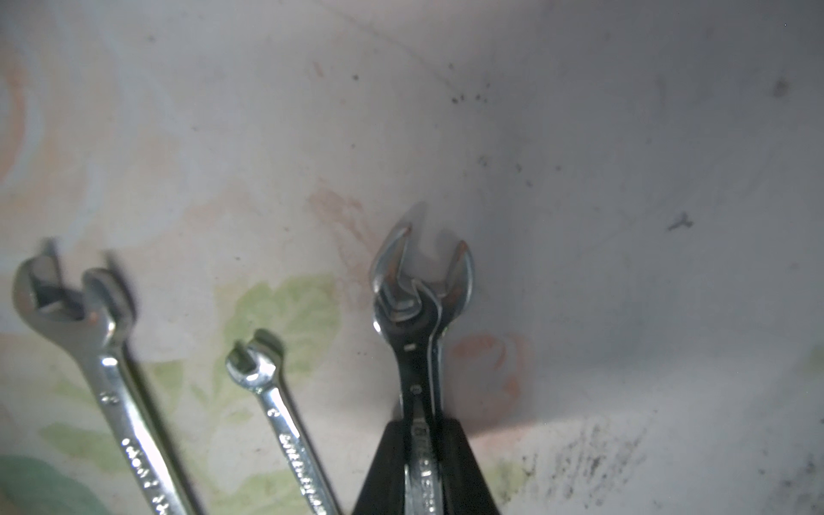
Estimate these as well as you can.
How far sideways must you move the gripper to be aligned with the mid open-end wrench seen at (87, 319), in millimetres? Return JSON. Positive means right.
Answer: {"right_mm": -91}
